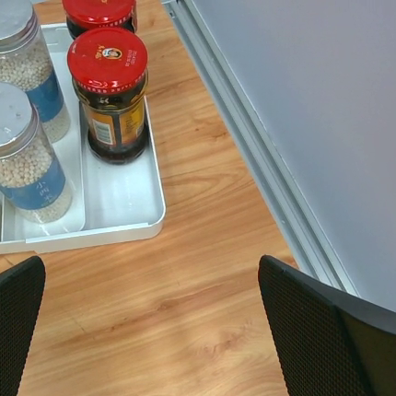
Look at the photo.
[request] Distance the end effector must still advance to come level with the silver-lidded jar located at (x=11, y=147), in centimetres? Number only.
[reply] 11.5
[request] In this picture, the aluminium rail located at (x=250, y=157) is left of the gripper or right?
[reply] right
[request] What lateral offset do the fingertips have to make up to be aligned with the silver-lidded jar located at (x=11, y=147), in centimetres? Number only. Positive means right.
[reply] -9.8
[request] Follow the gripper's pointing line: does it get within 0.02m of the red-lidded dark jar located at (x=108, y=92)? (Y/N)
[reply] N
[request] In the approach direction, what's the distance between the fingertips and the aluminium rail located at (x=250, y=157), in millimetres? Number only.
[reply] 275
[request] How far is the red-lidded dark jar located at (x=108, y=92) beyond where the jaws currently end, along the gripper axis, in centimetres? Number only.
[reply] 18.0
